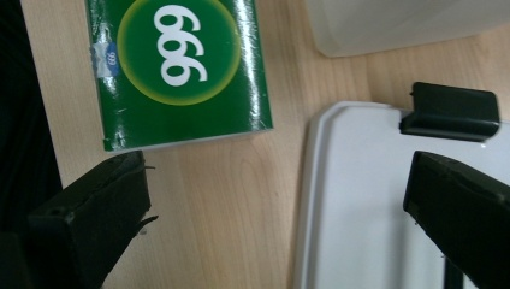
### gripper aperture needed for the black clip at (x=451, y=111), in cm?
It measures about 3.6 centimeters.

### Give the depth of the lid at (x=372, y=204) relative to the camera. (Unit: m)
0.178 meters, roughly.

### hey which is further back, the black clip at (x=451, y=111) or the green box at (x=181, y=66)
The black clip is more distant.

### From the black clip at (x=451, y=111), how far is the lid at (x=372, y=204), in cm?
Just about 8.3 centimeters.

